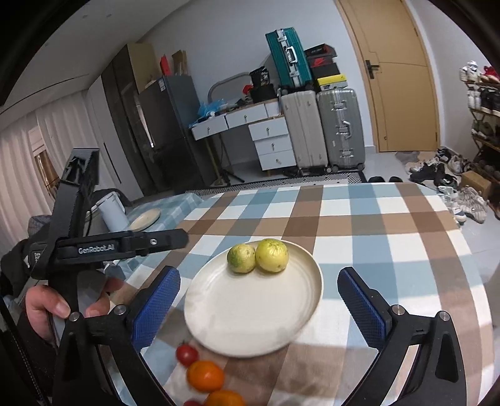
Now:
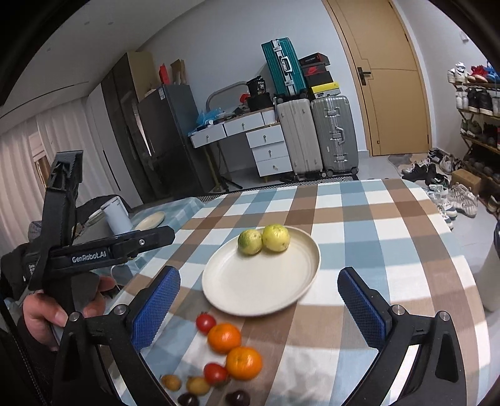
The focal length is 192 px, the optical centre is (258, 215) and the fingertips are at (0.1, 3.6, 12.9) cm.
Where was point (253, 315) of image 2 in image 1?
[239, 356]
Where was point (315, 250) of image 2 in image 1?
[317, 274]
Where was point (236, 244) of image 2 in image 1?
[225, 259]
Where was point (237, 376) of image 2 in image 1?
out of view
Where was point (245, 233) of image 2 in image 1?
[235, 249]
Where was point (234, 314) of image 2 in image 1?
[218, 352]
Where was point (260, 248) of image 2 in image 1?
[253, 266]
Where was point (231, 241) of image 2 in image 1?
[222, 254]
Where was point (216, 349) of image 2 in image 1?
[197, 388]
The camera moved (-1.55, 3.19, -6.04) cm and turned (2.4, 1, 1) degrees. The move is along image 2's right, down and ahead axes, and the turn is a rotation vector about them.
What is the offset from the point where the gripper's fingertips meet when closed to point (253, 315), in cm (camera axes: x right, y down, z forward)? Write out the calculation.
Match in image 1: (239, 356)
Lens distortion: too large to triangulate
Depth ≈ 22.5 cm
Right of the camera ≈ -0.6 cm
Down from the camera ≈ 12.9 cm
Offset = (right, down, depth) - fingertips = (-0.6, 12.9, 22.5) - (0.1, 3.6, 12.9) = (-0.7, 9.3, 9.6) cm
Between the fingers? no
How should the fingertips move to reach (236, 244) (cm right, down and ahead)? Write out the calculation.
Match in image 1: (225, 259)
Lens distortion: small
Without the rotation = (225, 259) rotated by (-2.4, -1, -1) degrees = (222, 268)
Shift in y = 268 - 244 = 24 px
Pixels from centre = 268 - 215 = 53 px
Depth = (focal length * move down - pixels from centre * move ahead) / shift = (192 * 3.19 - 53 * (-6.04)) / 24 = (612.48 - (-320.12)) / 24 = 932.6 / 24 = 38.9 cm
Right of the camera ≈ -4.6 cm
Down from the camera ≈ 5.8 cm
Offset = (right, down, depth) - fingertips = (-4.6, 5.8, 38.9) - (0.1, 3.6, 12.9) = (-4.7, 2.2, 26.0) cm
Between the fingers? no
